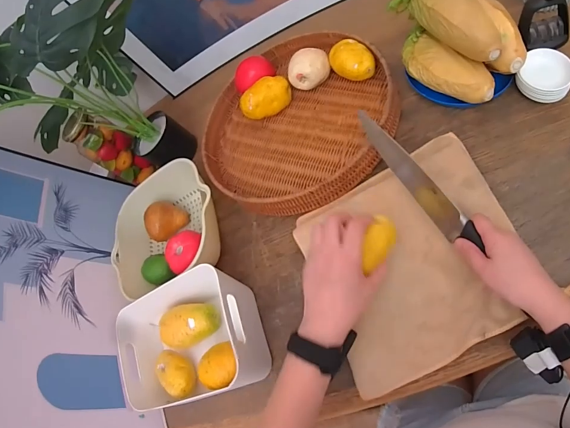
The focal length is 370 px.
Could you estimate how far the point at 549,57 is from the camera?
395 mm

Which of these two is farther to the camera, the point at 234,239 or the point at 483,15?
the point at 234,239

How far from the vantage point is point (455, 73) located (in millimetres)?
437

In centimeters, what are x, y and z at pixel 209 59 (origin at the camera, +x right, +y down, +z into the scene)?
(-19.1, -35.9, 80.5)

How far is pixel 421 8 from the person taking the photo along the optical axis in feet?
1.347

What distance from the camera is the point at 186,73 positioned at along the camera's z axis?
2.667 feet

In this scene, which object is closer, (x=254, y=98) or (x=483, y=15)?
(x=483, y=15)

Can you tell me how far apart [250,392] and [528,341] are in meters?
0.393

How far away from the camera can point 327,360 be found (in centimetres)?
36.4

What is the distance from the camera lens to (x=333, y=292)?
0.375m

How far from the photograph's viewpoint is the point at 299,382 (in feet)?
1.157

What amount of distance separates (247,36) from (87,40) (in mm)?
493

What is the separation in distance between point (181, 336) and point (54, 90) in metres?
0.522

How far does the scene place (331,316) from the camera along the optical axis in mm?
368

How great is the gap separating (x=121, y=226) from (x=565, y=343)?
27.29 inches

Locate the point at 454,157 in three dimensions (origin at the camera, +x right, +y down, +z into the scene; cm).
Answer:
(22.7, -8.0, 45.9)

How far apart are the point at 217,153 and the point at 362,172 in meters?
0.299

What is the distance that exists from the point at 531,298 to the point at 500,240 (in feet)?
0.231

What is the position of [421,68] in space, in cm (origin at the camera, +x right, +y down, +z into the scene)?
(18.7, -21.4, 47.7)

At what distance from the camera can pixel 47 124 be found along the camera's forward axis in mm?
608
